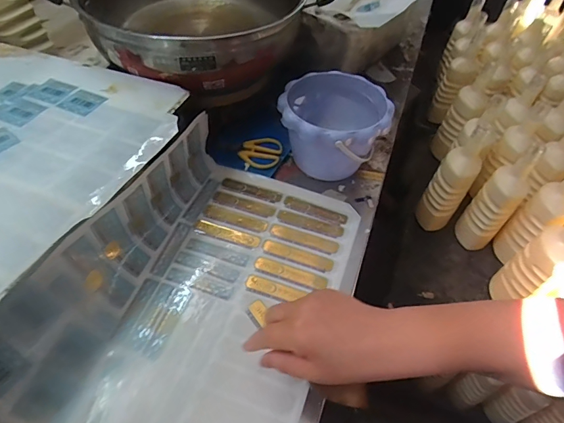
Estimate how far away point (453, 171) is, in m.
0.782
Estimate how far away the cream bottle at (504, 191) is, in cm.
79.2
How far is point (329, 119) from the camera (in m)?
0.546
